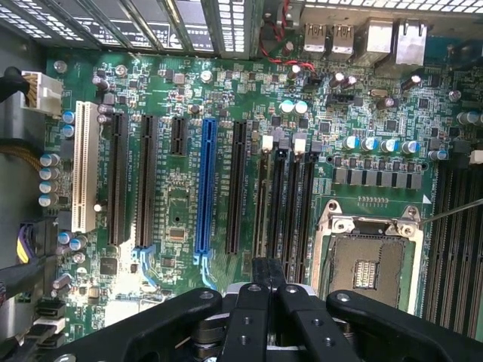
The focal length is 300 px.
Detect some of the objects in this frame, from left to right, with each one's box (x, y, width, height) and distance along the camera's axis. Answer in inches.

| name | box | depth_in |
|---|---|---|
| black cable | [0, 256, 57, 44] | 5.7 |
| white power connector | [21, 71, 42, 45] | 7.2 |
| white power connector | [33, 318, 33, 16] | 8.0 |
| green motherboard | [48, 50, 411, 291] | 7.9 |
| red wire | [259, 0, 56, 72] | 7.2 |

